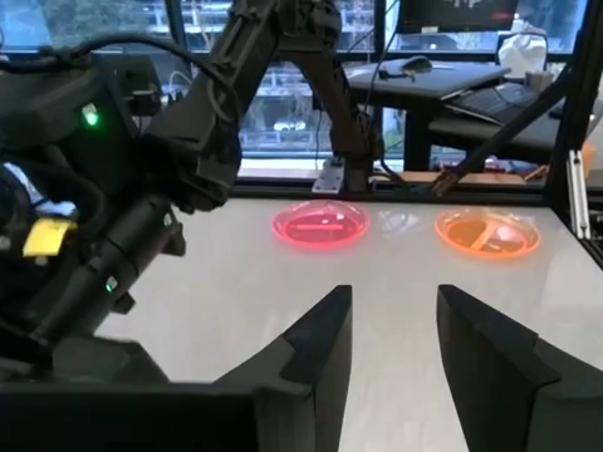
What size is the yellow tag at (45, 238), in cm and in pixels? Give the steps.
Actual size ≈ 2.1 cm
Edge pixels: (34, 257), (58, 218)
Size in the image = √((58 - 34)² + (257 - 218)²) = 46 px
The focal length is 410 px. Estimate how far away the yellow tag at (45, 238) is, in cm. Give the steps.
Distance from the camera = focal length · actual size / size in the image = 410 · 2.1 / 46 = 18.7 cm
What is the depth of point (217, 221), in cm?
67.4
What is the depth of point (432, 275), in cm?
54.8
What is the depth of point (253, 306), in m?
0.49
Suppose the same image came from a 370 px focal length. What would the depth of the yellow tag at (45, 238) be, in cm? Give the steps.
Distance from the camera = focal length · actual size / size in the image = 370 · 2.1 / 46 = 16.9 cm
